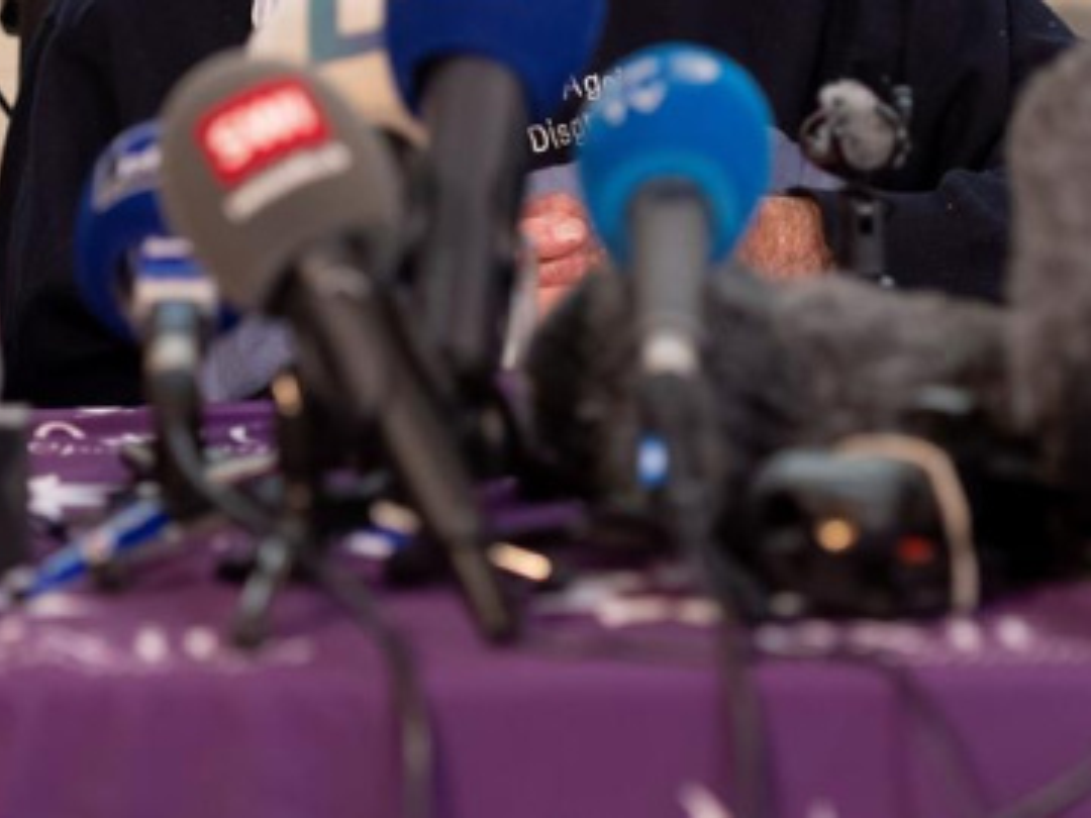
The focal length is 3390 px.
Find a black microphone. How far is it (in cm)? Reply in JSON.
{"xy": [319, 274], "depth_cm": 127.5}
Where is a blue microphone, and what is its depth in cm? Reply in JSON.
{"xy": [674, 183], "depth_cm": 137.2}
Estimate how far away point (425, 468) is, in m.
1.284
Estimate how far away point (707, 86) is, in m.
1.409
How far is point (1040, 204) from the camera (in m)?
1.330
